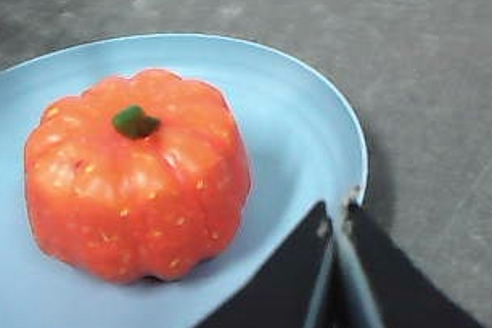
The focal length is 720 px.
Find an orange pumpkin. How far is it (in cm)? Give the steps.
Location: (139, 179)
Edges: (24, 182), (248, 169)
Size in the image = √((248 − 24)² + (182 − 169)²) = 224 px
Actual size ≈ 7.5 cm
Distance = focal length × actual size ÷ size in the image = 720 × 7.5 ÷ 224 = 24.1 cm
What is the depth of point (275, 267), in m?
0.10
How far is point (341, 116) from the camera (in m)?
0.31
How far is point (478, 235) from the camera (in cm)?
27.9
